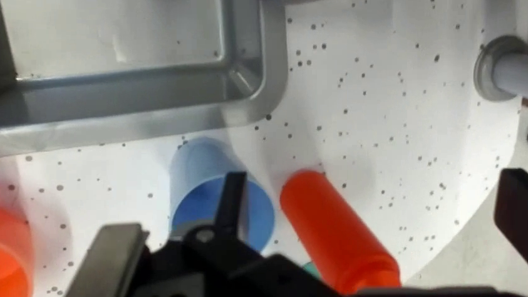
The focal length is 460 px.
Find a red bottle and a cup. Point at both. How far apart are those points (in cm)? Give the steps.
Red bottle: at (331, 223), depth ≈ 23.3 cm
Cup: at (193, 175), depth ≈ 21.6 cm
Difference across the image ≈ 7.1 cm
Depth difference = 23.3 − 21.6 = 1.7 cm
Total distance = √(difference across the image² + depth difference²) = √(7.1² + 1.7²) = 7.3 cm
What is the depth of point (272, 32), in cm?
24.3
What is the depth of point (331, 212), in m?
0.240
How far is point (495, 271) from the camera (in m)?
1.114
